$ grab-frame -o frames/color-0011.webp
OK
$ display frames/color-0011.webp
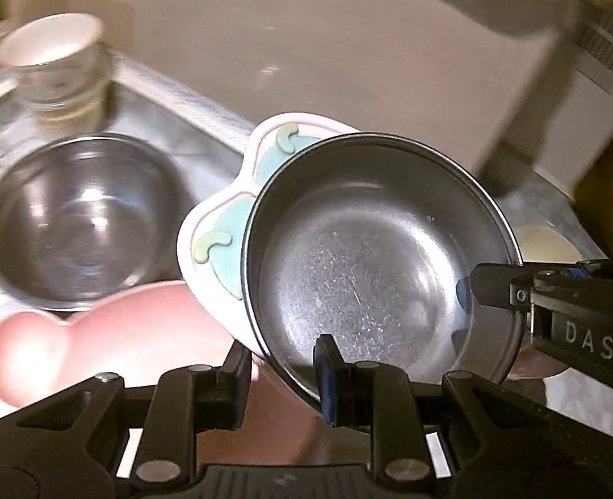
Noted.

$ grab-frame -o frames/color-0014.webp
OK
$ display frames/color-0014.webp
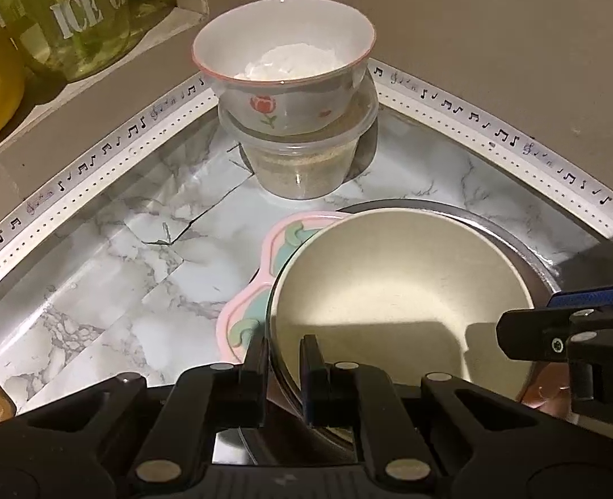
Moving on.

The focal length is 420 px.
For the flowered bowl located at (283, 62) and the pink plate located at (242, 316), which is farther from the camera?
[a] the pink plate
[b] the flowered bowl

[b] the flowered bowl

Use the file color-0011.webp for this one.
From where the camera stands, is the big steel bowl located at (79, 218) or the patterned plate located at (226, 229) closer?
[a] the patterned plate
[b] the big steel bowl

[a] the patterned plate

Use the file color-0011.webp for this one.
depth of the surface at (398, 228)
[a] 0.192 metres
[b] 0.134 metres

[a] 0.192 metres

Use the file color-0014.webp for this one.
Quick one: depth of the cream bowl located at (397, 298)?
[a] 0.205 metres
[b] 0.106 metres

[a] 0.205 metres

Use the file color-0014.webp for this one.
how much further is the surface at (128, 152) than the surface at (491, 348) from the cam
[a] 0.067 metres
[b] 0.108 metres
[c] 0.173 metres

[b] 0.108 metres

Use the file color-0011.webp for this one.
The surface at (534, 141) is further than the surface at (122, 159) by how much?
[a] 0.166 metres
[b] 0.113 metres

[b] 0.113 metres

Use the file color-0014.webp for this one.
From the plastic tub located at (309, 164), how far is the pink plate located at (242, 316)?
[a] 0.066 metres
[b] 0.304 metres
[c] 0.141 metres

[c] 0.141 metres

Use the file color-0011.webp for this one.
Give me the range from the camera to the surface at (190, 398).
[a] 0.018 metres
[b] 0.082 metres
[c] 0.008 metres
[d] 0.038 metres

[b] 0.082 metres

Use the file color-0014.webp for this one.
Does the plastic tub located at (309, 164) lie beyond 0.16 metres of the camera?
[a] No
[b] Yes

[b] Yes

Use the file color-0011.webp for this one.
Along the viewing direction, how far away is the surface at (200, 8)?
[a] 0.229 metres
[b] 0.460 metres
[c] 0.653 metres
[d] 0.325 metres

[d] 0.325 metres

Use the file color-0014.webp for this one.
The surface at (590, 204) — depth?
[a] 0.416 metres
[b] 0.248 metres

[b] 0.248 metres

